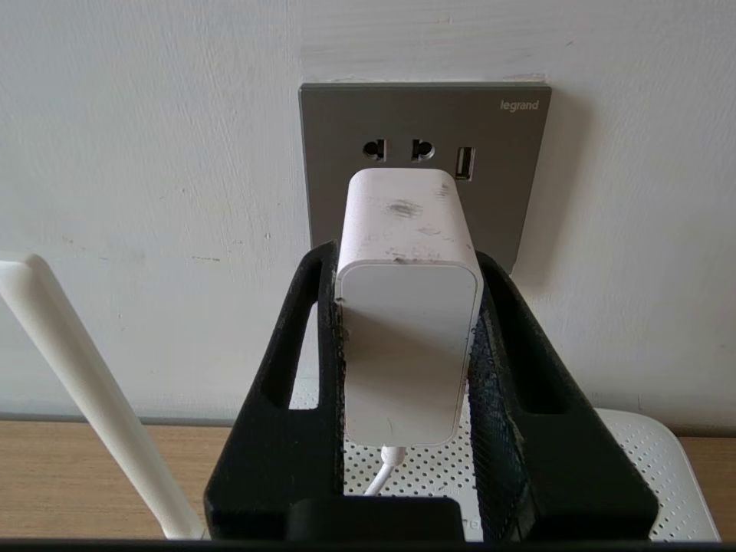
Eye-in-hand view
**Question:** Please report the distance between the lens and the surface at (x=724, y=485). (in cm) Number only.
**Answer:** 26.5

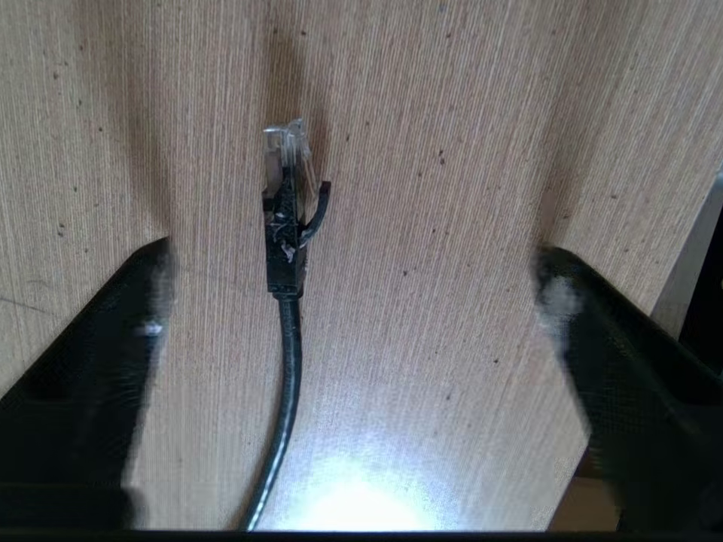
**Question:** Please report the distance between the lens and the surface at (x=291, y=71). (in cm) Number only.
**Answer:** 11.3

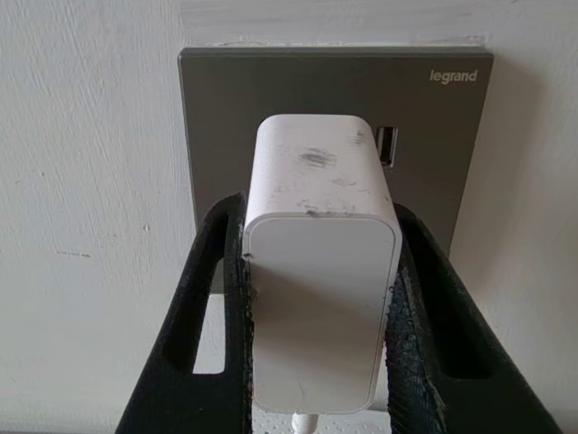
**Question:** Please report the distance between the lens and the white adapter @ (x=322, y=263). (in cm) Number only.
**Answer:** 10.3

